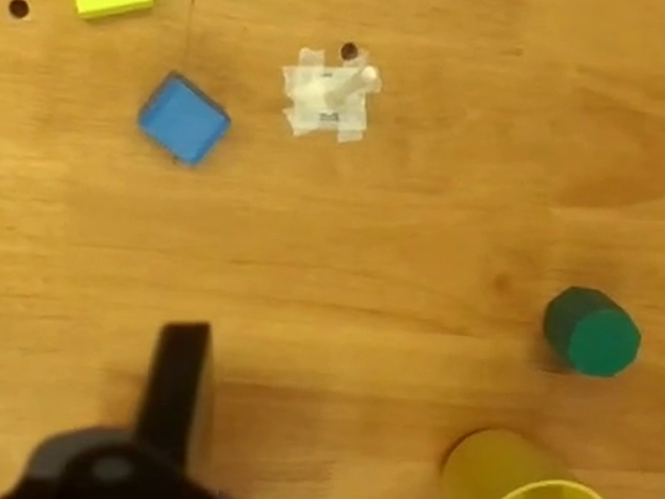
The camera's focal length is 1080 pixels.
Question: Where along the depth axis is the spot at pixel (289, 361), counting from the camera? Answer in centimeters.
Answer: It's about 57 cm away.

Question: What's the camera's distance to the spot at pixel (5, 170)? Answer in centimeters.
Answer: The depth is 52 cm.

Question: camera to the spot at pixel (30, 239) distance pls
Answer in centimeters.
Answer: Looks like 53 cm.

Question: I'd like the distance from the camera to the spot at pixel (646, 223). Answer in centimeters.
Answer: 59 cm or so.

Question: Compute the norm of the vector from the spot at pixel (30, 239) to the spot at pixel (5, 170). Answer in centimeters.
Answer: They're about 4 cm apart.

